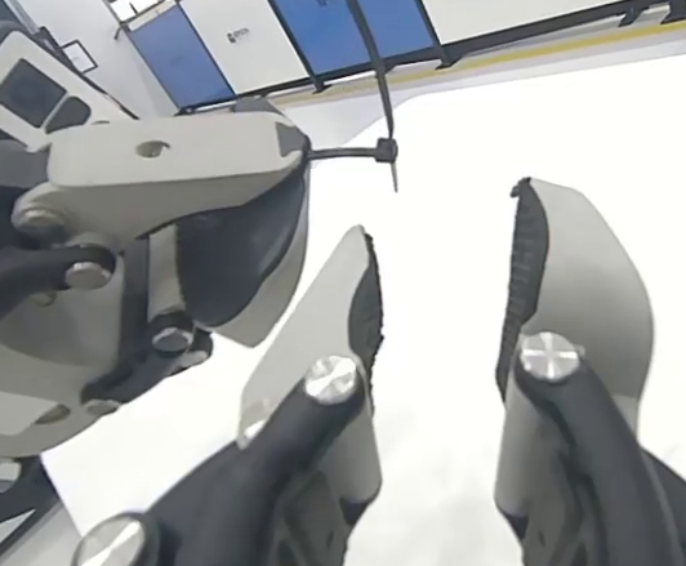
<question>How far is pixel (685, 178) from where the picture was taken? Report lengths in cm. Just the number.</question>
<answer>33.2</answer>
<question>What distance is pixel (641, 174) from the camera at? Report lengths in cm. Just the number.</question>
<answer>35.9</answer>
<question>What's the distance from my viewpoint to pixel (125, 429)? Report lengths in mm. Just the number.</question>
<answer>450</answer>
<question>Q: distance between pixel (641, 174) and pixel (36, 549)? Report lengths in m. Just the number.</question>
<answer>1.726</answer>
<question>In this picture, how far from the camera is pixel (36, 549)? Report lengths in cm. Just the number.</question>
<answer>163.0</answer>
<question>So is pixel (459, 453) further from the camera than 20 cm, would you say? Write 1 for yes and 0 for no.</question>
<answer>1</answer>
